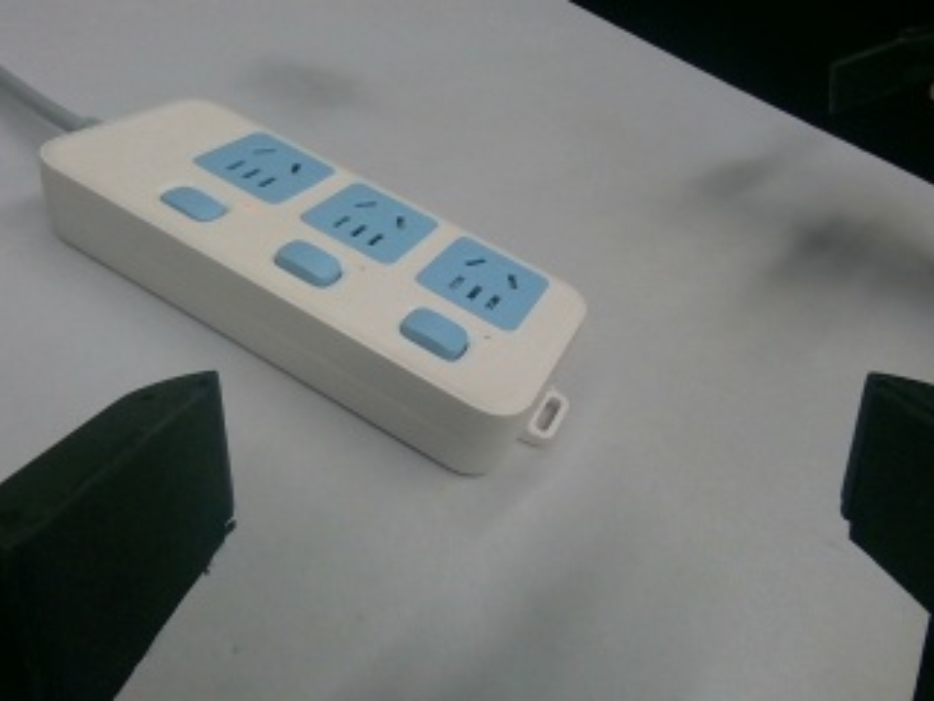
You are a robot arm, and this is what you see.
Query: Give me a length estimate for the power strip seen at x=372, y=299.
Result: 178 mm
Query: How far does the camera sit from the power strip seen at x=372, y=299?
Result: 177 mm
